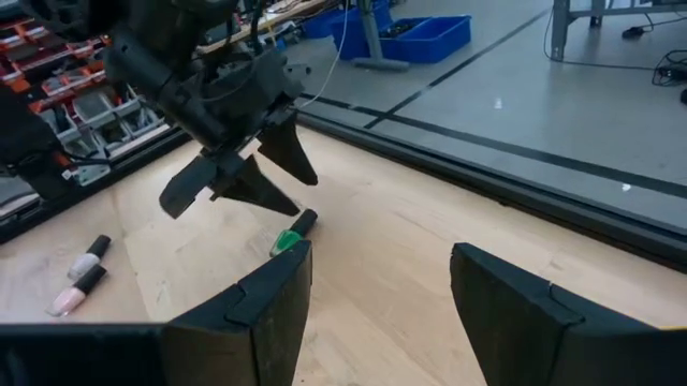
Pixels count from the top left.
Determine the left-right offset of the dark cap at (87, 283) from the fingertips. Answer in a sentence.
Compared with the fingertips, the dark cap at (87, 283) sits off to the side by 298 millimetres to the left.
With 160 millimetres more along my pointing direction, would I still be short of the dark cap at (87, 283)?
yep
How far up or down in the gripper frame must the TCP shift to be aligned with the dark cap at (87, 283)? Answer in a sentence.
From the hand camera's perspective, the dark cap at (87, 283) is offset from the gripper centerline by 170 millimetres down.
